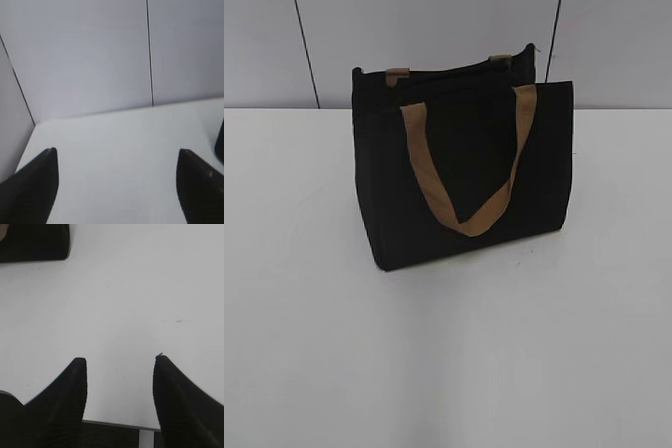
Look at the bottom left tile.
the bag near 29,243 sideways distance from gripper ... 16.1 cm to the left
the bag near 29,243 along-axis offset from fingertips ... 35.2 cm
